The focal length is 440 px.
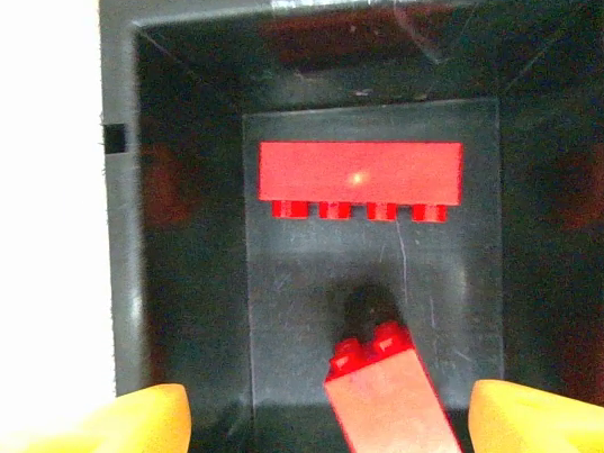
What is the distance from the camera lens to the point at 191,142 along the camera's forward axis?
131mm

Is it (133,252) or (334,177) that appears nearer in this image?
(133,252)

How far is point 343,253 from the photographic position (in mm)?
169

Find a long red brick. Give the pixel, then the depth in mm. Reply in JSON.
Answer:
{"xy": [359, 174], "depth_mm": 139}

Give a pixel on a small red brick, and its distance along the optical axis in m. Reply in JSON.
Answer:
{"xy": [394, 416], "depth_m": 0.130}

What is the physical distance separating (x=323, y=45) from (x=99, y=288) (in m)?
0.143

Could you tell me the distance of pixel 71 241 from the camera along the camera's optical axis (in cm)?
19.5

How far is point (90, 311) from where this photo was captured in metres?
0.193

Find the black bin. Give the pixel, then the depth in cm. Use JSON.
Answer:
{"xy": [194, 253], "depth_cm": 13.0}

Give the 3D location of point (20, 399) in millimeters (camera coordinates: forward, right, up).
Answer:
(200, -128, -79)

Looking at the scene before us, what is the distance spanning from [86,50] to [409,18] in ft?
0.500

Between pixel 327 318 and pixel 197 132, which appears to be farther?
pixel 327 318

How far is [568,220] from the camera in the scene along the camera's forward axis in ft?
0.345

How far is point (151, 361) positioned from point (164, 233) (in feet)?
0.104

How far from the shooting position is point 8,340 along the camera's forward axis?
20.1cm

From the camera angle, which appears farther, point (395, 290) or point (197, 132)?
point (395, 290)

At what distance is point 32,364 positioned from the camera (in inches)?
7.83

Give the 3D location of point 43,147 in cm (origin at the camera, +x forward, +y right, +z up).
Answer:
(19.7, -11.3, 3.4)

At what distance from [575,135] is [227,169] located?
0.107 meters

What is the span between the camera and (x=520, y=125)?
0.138 m
